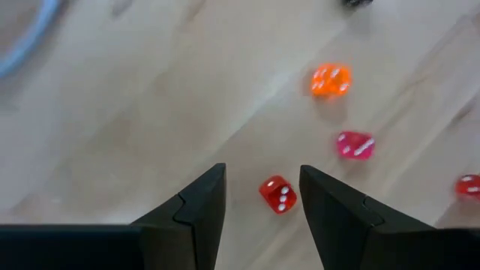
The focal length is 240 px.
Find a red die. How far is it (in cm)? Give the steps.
Pixel: (277, 194)
Edges: (268, 178), (289, 209)
Size in pixels = sqrt((289 - 268)^2 + (209 - 178)^2) = 37 px
Real size ≈ 1.9 cm
Distance = focal length * real size / size in pixels = 240 * 1.9 / 37 = 12.3 cm
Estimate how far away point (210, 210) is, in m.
0.074
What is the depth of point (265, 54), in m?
0.122
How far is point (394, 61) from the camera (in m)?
0.139
